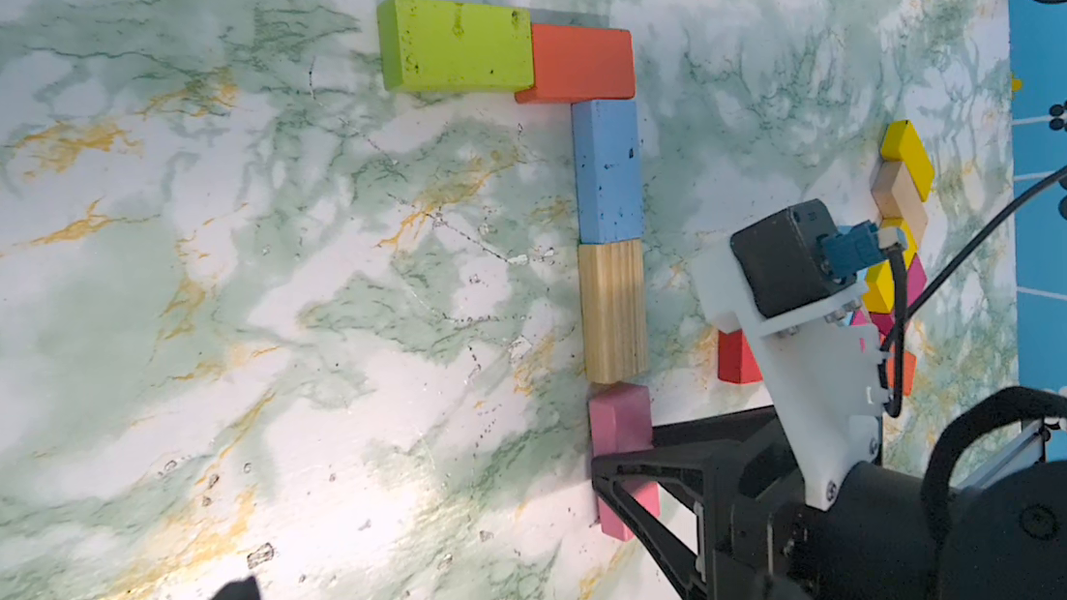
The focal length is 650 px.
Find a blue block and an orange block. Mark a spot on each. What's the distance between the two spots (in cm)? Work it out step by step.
Blue block: pixel (609, 168), depth ≈ 29.1 cm
Orange block: pixel (583, 59), depth ≈ 28.1 cm
Offset across the image ≈ 4.5 cm
Depth offset = 29.1 - 28.1 = 1.0 cm
Distance = √(offset across the image² + depth offset²) = √(4.5² + 1.0²) = 4.6 cm
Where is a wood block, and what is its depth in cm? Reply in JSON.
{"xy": [455, 47], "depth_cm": 24.2}
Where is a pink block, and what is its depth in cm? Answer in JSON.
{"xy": [622, 406], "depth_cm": 29.5}
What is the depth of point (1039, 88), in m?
0.67
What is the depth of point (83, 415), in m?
0.19
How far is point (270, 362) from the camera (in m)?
0.22
